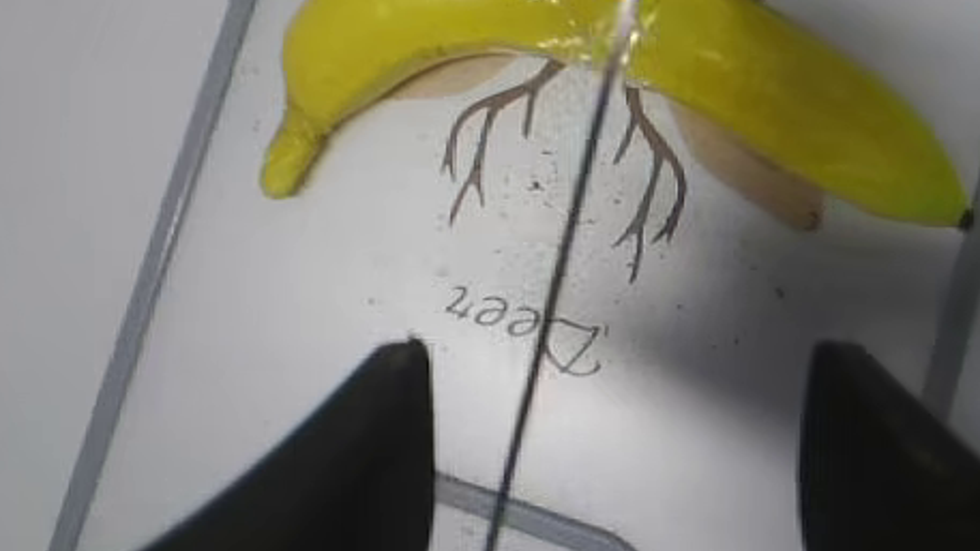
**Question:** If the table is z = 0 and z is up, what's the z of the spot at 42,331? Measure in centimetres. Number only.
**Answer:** 0.0

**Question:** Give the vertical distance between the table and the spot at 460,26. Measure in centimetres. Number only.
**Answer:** 3.3

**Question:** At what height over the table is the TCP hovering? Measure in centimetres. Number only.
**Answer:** 16.4

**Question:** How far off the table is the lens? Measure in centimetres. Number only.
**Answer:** 28.6

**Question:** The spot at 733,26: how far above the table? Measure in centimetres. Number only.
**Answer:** 3.2

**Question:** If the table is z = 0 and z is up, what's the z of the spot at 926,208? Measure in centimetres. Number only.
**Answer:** 2.4

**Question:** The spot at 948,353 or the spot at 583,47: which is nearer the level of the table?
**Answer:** spot at 948,353

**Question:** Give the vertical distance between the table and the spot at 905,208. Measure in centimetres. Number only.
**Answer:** 2.5

